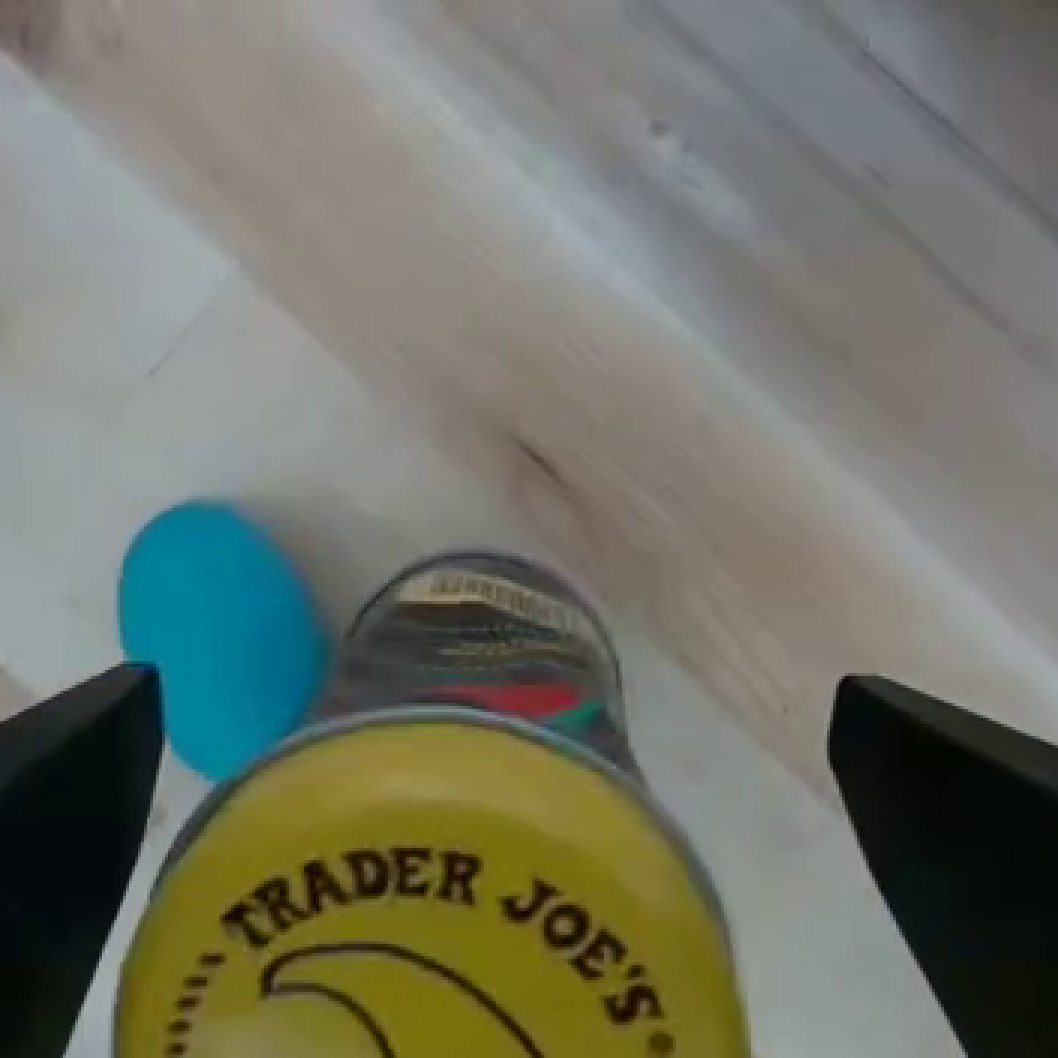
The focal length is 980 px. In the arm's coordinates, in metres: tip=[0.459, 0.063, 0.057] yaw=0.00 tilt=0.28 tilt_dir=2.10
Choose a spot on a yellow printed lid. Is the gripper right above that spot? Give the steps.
Yellow printed lid: pixel (434, 915)
Going straight down, the gripper lands at: (507, 713)
Offset right in the image ≈ -0.002 m
Offset up in the image ≈ 0.000 m
Image right, in the arm's axes = (cos(yaw), sin(yaw)) = (cos(0.00), sin(0.00)) = (1.000, 0.000)
Image up, in the arm's axes = (-sin(yaw), cos(yaw)) = (0.000, 1.000)
Move = offset right × image right + offset up × image up = -0.002 × (1.000, 0.000) + 0.000 × (0.000, 1.000) = (-0.002, 0.000) m
Target = tip + move = (0.459, 0.063) + (-0.002, 0.000) = (0.457, 0.063) m
Distance to move = √((-0.002)² + 0.000²) = 0.002 m
Lined up (within 0.02 m)? 0.002 < 0.02, so yes
